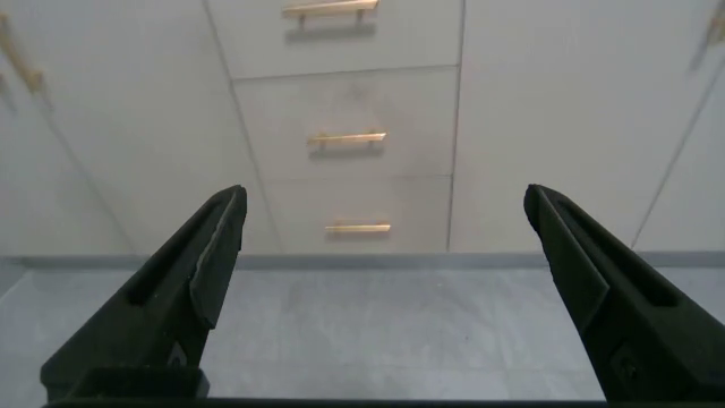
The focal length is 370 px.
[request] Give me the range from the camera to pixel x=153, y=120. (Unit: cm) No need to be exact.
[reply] ~71 centimetres
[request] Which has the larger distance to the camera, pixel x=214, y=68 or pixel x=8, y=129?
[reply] pixel x=8, y=129
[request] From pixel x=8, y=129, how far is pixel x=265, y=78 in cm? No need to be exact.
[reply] ~57 centimetres
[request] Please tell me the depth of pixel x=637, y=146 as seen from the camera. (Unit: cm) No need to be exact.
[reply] ~71 centimetres
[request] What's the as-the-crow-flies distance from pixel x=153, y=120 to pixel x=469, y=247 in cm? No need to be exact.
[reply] ~73 centimetres
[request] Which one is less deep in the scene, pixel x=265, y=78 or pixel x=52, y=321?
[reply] pixel x=265, y=78
